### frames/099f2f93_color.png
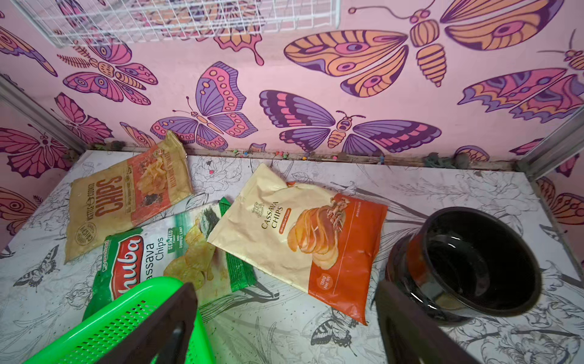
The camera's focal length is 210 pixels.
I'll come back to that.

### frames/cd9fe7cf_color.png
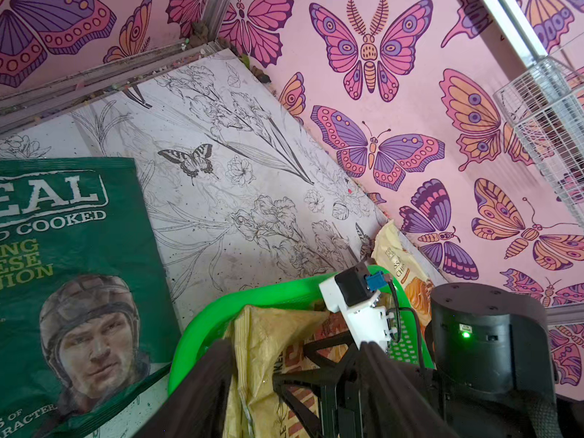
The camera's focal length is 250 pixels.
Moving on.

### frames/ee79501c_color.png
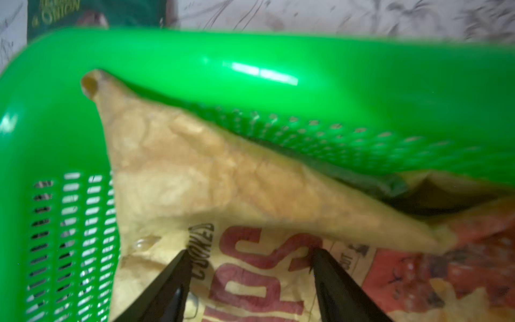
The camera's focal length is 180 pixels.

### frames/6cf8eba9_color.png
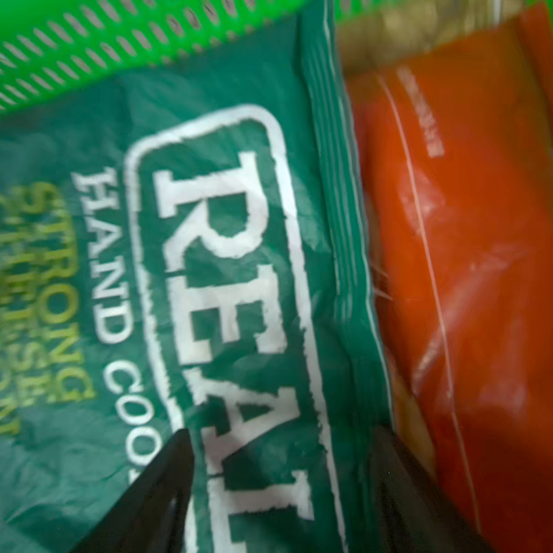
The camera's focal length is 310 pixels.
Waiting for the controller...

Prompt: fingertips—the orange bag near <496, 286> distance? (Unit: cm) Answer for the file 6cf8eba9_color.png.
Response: 7.5 centimetres.

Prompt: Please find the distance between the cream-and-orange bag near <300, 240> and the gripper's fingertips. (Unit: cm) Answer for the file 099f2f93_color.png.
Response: 29.4 centimetres.

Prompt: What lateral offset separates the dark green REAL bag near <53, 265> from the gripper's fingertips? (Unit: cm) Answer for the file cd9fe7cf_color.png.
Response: Left 23.4 centimetres.

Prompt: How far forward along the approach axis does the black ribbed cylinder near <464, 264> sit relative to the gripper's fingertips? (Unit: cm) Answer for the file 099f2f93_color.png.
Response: 10.6 centimetres.

